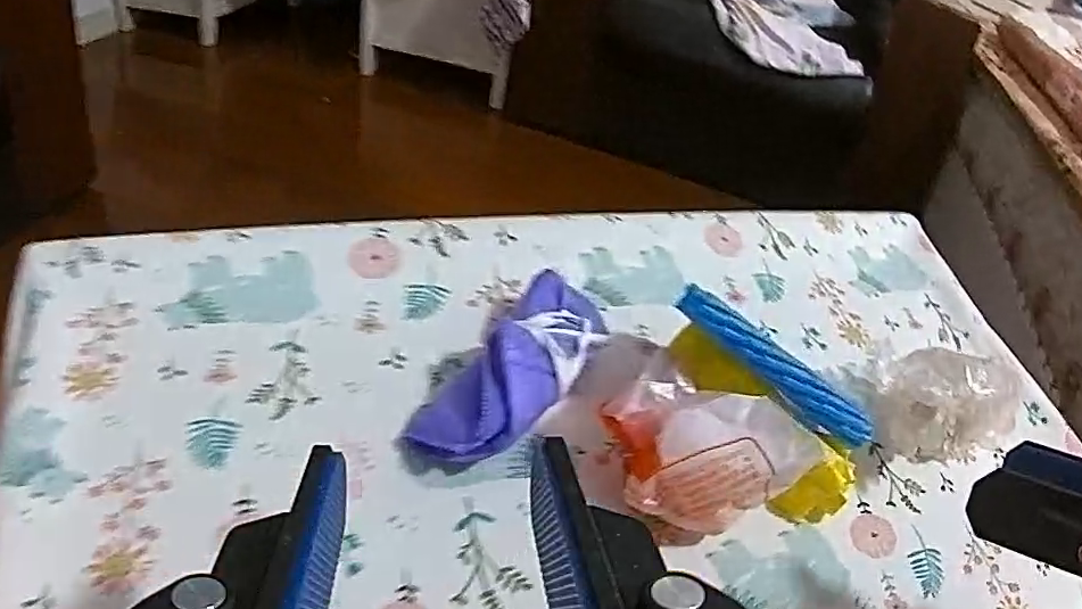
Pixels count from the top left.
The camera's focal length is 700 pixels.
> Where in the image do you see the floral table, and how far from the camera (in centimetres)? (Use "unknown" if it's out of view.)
(231, 398), 25 centimeters
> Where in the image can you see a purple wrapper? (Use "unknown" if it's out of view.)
(504, 381)
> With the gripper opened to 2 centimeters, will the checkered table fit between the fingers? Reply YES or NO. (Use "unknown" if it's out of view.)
unknown
